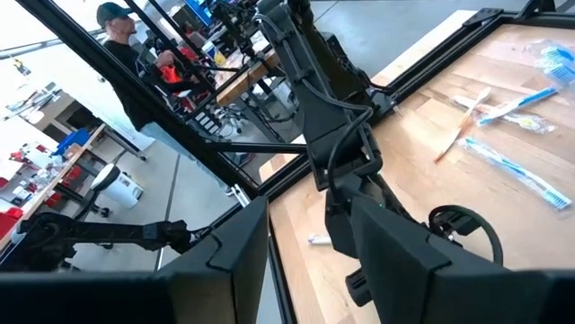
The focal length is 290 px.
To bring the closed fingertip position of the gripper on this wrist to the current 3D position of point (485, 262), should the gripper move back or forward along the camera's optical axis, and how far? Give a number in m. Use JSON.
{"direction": "back", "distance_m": 0.047}

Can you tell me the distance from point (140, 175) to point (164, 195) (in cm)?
170.8

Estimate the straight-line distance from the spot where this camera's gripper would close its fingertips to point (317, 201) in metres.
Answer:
0.563

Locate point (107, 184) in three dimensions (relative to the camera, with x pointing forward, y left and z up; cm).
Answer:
(390.9, 241.5, -32.8)

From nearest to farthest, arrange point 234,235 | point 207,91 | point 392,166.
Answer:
point 234,235 → point 392,166 → point 207,91

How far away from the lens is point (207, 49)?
2607 mm

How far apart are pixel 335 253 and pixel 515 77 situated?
1.553ft

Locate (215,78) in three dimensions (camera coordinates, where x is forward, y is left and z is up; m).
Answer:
(2.262, 0.553, 0.628)

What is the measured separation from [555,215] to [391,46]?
8.904 feet

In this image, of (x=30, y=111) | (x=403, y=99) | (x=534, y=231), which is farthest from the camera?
(x=30, y=111)

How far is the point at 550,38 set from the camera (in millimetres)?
555

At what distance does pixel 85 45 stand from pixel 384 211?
627 mm

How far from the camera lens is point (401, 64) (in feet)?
2.691

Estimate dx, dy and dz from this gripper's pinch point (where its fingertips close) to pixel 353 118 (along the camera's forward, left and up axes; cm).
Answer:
(23.6, -6.9, 6.7)

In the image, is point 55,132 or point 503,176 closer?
point 503,176

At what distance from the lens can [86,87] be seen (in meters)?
5.409

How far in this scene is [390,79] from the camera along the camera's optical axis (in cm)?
80.6

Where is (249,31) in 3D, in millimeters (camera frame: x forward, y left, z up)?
(2334, 297, 1031)

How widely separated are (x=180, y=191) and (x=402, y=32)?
9.941 ft

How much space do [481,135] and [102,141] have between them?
649.6 cm

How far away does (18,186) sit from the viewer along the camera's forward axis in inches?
149.09

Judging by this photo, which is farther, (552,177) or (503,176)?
(503,176)

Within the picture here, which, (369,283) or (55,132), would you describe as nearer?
(369,283)

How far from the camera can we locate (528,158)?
1.419ft

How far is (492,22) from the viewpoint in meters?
0.666

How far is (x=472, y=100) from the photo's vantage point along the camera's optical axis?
0.573 meters

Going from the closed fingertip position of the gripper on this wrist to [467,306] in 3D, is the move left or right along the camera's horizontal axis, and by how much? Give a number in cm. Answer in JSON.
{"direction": "right", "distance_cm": 2.1}
